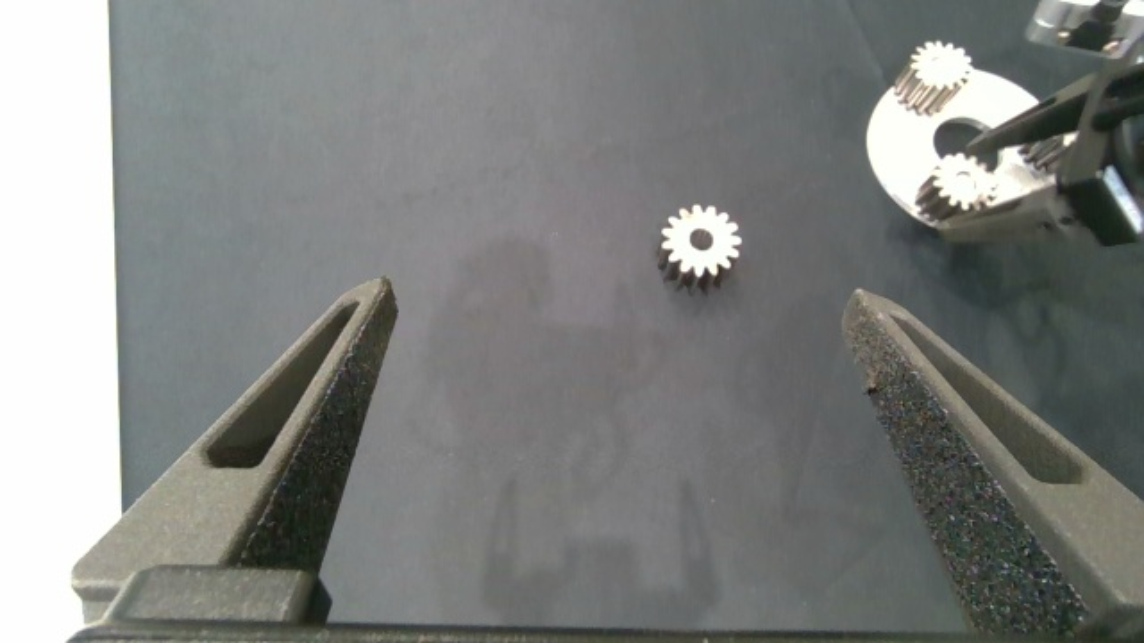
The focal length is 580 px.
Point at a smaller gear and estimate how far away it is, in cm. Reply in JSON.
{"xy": [935, 74], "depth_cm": 41.0}
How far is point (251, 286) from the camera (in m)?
0.400
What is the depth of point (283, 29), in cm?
47.4
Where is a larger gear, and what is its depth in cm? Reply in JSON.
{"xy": [701, 240], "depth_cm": 38.6}
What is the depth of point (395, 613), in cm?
33.5
